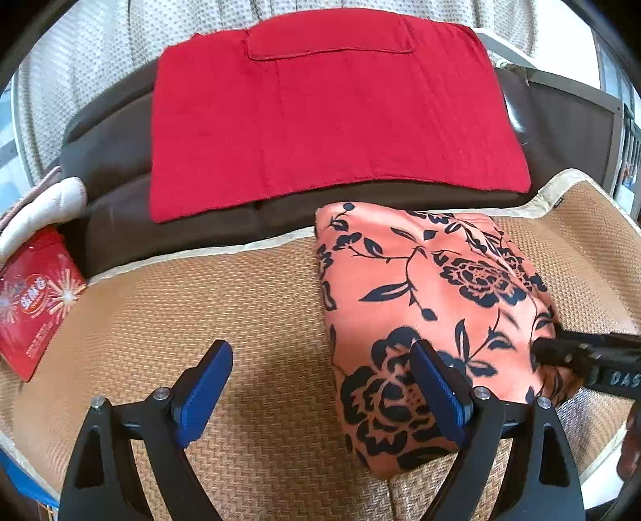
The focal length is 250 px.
The depth of the dark brown cushion at [162, 229] is 17 in.
As far as I can tell, the red cloth at [329, 112] is 16 in from the camera.
The extra depth of the surface at [289, 180] over the surface at [238, 322] is 7 in.
Seen from the camera, the surface at [271, 147] lies at a depth of 16 in.
Depth comparison of the surface at [359, 419] and the surface at [234, 286]: the farther is the surface at [234, 286].
The difference in camera distance, the surface at [300, 72] minus the surface at [243, 318], is 4 in.
